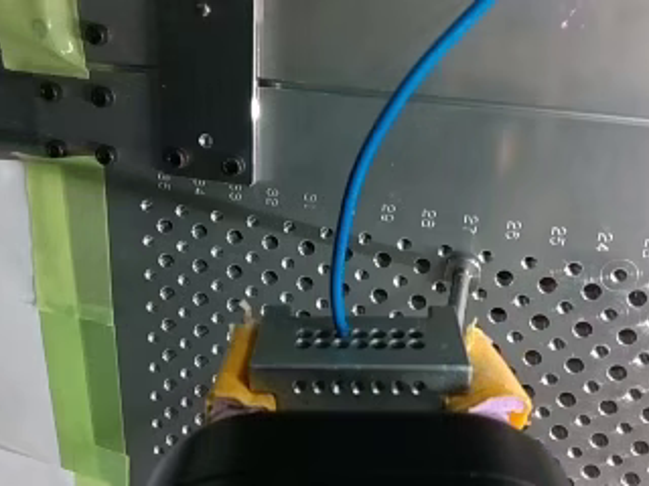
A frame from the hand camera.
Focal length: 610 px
<question>What's the 3D distance point column 599, row 79 to the post @ column 461, row 278?
A. 104 millimetres
B. 16 millimetres
C. 56 millimetres
D. 30 millimetres</question>
<answer>A</answer>
<question>how far is point column 593, row 410 from point column 240, row 258 in real life
A. 198 millimetres
B. 105 millimetres</question>
<answer>A</answer>
<question>Does the post @ column 461, row 278 lie beyond 100 millimetres of the camera?
A. Yes
B. No</question>
<answer>A</answer>
<question>I want to know how far point column 311, row 189 is from the camera.
A. 199 millimetres
B. 305 millimetres</question>
<answer>B</answer>
<question>What depth does the camera see point column 258, row 179 at?
A. 185 millimetres
B. 311 millimetres</question>
<answer>B</answer>
<question>How far is point column 593, row 410 from where the picture was taken?
A. 197 millimetres
B. 301 millimetres
C. 128 millimetres
D. 462 millimetres</question>
<answer>B</answer>
